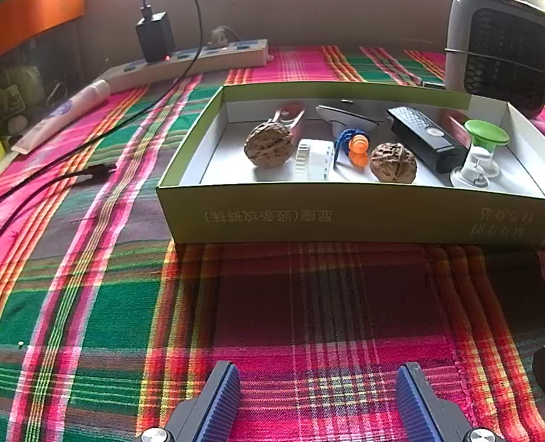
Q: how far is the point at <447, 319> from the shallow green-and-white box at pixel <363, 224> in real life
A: 2.3 inches
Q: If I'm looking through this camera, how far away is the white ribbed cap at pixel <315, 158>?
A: 7.3 inches
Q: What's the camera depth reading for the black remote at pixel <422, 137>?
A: 8.0 inches
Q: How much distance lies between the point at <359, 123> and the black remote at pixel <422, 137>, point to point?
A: 1.8 inches
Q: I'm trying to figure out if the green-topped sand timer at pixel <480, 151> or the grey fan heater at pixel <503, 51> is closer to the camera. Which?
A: the green-topped sand timer
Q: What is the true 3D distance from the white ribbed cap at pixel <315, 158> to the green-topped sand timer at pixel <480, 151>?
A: 3.9 inches
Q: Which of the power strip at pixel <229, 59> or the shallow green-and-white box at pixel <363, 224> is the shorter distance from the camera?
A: the shallow green-and-white box
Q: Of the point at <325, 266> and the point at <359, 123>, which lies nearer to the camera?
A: the point at <325, 266>
